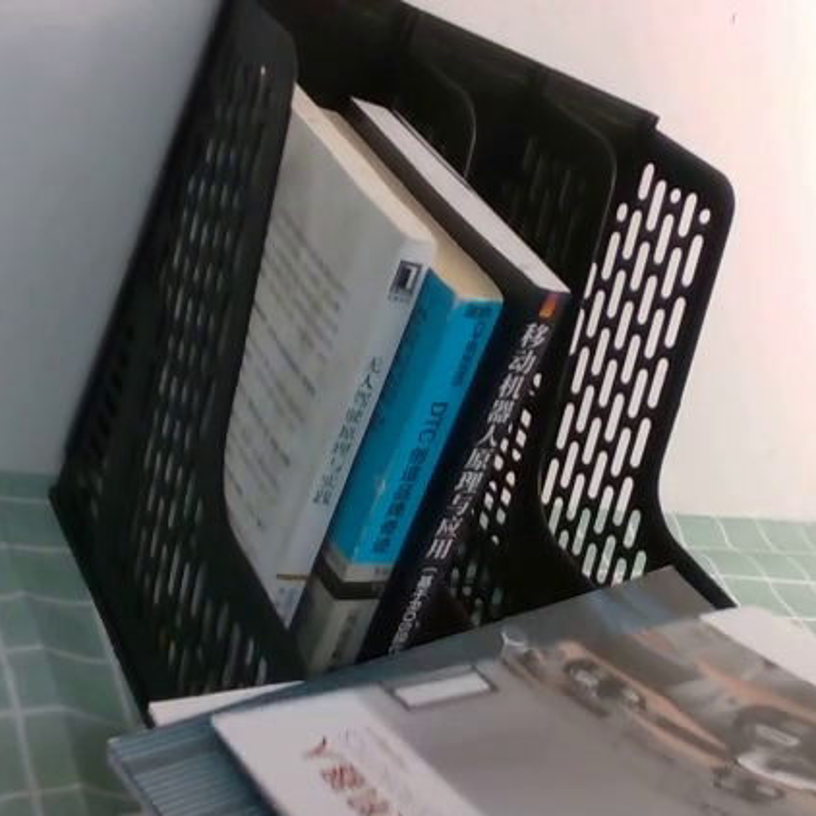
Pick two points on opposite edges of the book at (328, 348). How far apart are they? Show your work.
Actual span ≈ 16.0 cm
Edges: (277, 609), (366, 156)
Apparent span = √((366 − 277)² + (609 − 156)²) = 462 px
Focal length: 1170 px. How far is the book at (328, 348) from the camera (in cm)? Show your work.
Distance = focal length × actual span ÷ apparent span = 1170 × 16.0 ÷ 462 = 40.5 cm
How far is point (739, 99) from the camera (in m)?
0.671
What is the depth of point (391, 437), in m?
0.380
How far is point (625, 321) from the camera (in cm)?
61.7
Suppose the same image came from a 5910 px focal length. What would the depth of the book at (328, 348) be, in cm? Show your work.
Distance = focal length × actual span ÷ apparent span = 5910 × 16.0 ÷ 462 = 204.7 cm
